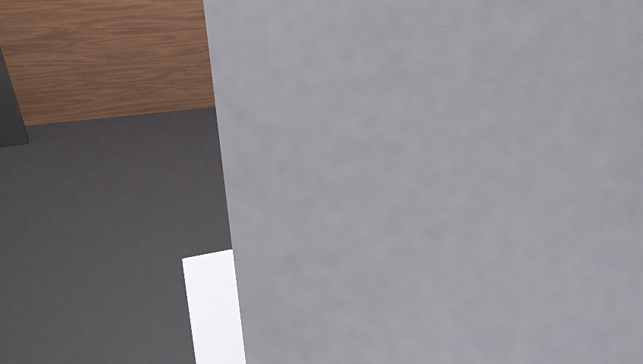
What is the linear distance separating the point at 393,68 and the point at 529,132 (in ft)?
0.219

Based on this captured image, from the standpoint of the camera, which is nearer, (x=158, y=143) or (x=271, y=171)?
(x=271, y=171)

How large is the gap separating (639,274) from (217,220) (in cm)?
225.1

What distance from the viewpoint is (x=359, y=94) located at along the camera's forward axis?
240 millimetres

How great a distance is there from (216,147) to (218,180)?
41.7cm

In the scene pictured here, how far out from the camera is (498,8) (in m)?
0.209

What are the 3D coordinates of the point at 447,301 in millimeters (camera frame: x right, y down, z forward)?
(69, 66, 285)

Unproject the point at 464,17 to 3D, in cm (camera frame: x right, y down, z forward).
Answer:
(5.9, -6.8, 21.3)

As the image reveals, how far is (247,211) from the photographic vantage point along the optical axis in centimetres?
28.7

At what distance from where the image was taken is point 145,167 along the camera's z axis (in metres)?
2.881

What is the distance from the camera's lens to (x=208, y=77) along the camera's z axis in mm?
3598

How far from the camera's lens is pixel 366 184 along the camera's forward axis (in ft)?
0.859

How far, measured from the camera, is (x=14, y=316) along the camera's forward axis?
6.122 ft

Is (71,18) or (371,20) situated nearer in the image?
(371,20)

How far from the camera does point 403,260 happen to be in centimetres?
27.9

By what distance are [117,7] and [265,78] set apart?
341.5cm

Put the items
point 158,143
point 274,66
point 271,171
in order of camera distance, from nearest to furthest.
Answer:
point 274,66
point 271,171
point 158,143

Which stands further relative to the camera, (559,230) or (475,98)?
(559,230)

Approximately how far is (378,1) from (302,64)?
0.146 feet

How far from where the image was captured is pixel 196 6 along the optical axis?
3.362 m

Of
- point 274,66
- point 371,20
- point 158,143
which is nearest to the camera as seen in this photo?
point 371,20

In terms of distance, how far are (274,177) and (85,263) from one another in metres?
2.115

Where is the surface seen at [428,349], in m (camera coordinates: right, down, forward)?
(0.063, 0.099, 0.305)
